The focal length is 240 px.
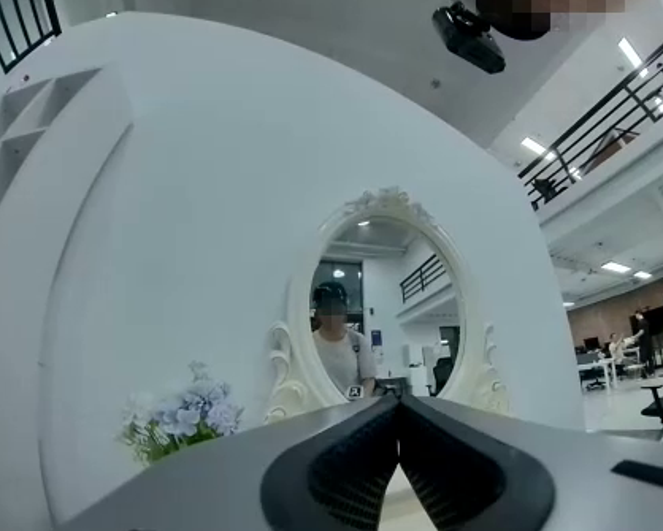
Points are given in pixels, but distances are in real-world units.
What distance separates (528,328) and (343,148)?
3.144ft

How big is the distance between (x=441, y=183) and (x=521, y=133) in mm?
4651

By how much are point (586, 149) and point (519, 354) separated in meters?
3.488

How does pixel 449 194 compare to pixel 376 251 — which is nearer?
pixel 376 251

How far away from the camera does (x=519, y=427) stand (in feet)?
0.172

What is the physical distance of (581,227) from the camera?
192.3 centimetres

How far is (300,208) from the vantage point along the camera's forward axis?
69.2cm

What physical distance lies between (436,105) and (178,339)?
499.4 cm

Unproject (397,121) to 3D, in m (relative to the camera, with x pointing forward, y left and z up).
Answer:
(0.996, -0.276, 0.682)

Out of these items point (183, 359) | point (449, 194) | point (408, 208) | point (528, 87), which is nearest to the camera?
point (183, 359)

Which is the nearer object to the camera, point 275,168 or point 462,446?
point 462,446

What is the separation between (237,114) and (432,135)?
2.822 ft

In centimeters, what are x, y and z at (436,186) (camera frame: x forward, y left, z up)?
(84.1, -39.6, 31.7)

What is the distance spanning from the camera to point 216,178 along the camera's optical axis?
2.284 feet

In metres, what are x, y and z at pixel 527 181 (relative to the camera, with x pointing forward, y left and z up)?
(2.855, -3.008, 1.414)

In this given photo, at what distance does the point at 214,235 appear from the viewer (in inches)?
24.57

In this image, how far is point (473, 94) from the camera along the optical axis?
3.240m

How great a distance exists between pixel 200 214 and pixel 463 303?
802 millimetres

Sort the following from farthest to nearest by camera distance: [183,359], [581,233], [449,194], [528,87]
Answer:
[528,87], [581,233], [449,194], [183,359]

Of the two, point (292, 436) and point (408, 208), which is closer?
point (292, 436)

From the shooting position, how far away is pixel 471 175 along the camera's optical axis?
0.946 meters

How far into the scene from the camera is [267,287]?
1.924 feet

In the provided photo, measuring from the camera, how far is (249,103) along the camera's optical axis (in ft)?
2.832
